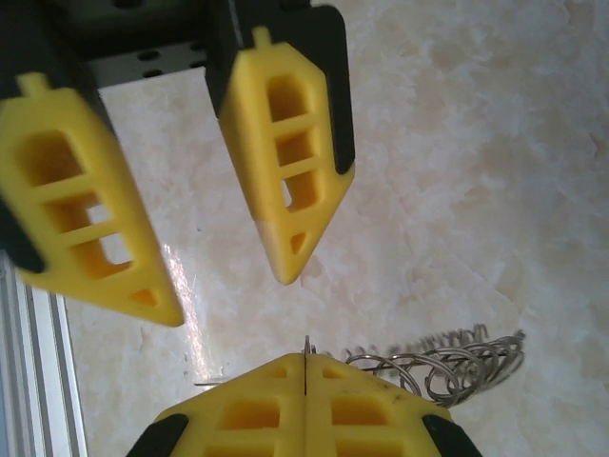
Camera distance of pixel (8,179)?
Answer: Roughly 7.0 cm
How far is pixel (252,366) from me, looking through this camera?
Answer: Roughly 37.3 cm
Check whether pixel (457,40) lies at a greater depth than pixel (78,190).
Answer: Yep
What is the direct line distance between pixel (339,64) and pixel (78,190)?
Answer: Roughly 6.5 cm
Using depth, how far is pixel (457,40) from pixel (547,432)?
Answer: Roughly 40.2 cm
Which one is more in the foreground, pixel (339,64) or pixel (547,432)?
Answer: Pixel (339,64)
